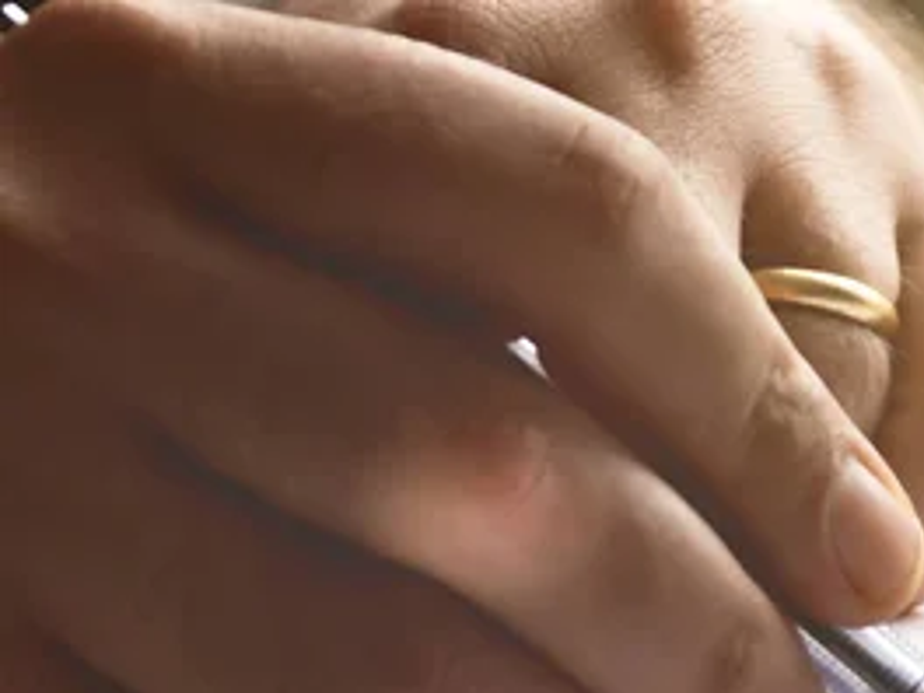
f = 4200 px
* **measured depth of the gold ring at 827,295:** 56.8 cm
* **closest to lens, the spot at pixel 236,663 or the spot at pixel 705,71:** The spot at pixel 236,663
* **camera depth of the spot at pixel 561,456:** 46.1 cm
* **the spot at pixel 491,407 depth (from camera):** 45.9 cm
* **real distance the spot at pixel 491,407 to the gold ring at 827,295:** 11.5 cm
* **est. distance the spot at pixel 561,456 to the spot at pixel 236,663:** 4.3 cm
